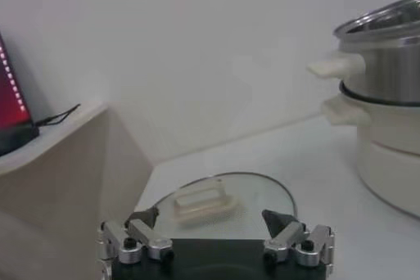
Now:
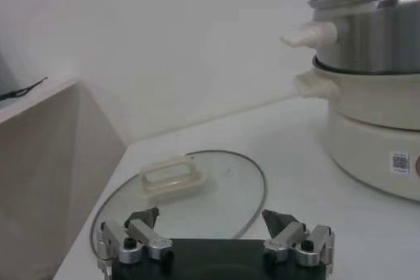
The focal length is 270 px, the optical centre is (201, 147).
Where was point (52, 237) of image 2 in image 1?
[82, 255]
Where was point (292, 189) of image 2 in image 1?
[323, 214]
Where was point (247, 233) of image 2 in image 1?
hidden
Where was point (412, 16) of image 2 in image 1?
out of view
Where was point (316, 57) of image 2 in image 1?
[343, 83]
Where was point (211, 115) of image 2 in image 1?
[236, 136]
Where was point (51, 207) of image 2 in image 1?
[82, 226]
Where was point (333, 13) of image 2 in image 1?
[360, 46]
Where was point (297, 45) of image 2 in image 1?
[325, 77]
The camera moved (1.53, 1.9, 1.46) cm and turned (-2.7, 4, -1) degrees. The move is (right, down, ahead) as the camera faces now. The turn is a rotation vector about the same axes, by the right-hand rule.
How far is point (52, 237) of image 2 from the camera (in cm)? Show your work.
In image 1: (82, 255)
Lens distortion: small
Without the rotation = (82, 255) rotated by (2.7, -4, 1) degrees = (59, 242)
Disparity in x = 59 - 52 = 7 px, too small to triangulate
Depth: about 88.5 cm
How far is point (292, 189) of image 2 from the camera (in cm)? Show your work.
In image 1: (323, 214)
Lens distortion: small
Without the rotation = (323, 214) rotated by (2.7, -4, 1) degrees = (299, 201)
Disparity in y = 201 - 189 = 12 px
Pixels from centre = 201 - 147 = 54 px
Depth = (focal length * move down - pixels from centre * move ahead) / disparity = (270 * 1.9 - 54 * 1.46) / 12 = (513 - 78.84) / 12 = 434.16 / 12 = 36.2 cm
